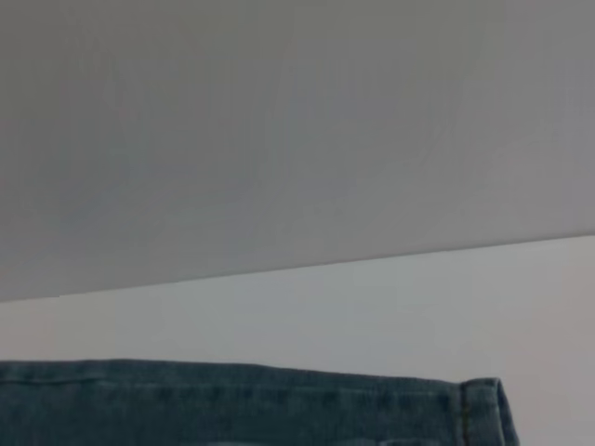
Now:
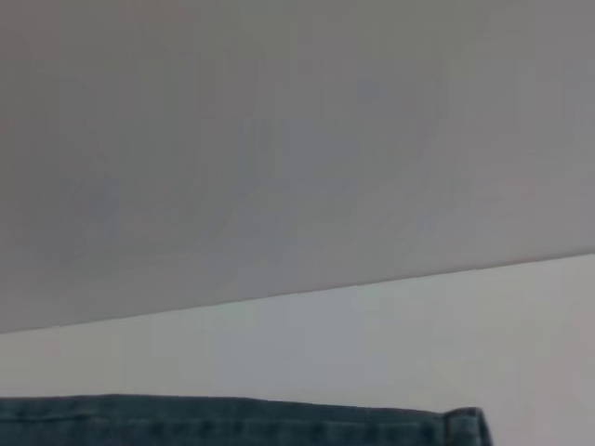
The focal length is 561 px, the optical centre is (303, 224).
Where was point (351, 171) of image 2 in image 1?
[368, 138]
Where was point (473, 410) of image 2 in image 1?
[491, 380]
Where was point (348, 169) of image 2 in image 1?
[364, 136]
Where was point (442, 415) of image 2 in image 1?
[458, 385]
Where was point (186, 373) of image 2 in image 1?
[195, 340]
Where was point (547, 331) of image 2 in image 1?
[567, 305]
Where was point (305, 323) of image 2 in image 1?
[316, 294]
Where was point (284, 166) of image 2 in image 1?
[298, 132]
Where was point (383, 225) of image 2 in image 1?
[399, 196]
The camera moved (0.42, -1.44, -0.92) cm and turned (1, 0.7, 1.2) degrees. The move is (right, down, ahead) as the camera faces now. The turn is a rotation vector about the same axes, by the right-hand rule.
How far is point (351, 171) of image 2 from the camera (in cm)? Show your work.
Same point in image 1: (368, 138)
Lens distortion: small
Without the rotation = (368, 138) rotated by (-1, -0.7, -1.2) degrees = (359, 147)
Parallax in y = 147 − 171 = -24 px
Pixels from centre = 147 − 224 = -77 px
Depth = (focal length × move down − pixels from centre × move ahead) ÷ parallax = (561 × (-1.44) − (-77) × (-0.92)) ÷ (-24) = (-807.84 − 70.84) ÷ (-24) = -878.68 ÷ (-24) = 36.6 cm
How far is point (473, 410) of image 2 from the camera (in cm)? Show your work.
Same point in image 1: (491, 380)
Lens distortion: small
Without the rotation = (491, 380) rotated by (-1, -0.7, -1.2) degrees = (488, 386)
Parallax in y = 386 − 410 = -24 px
Pixels from centre = 386 − 224 = 162 px
Depth = (focal length × move down − pixels from centre × move ahead) ÷ parallax = (561 × (-1.44) − 162 × (-0.92)) ÷ (-24) = (-807.84 − (-149.04)) ÷ (-24) = -658.8 ÷ (-24) = 27.4 cm
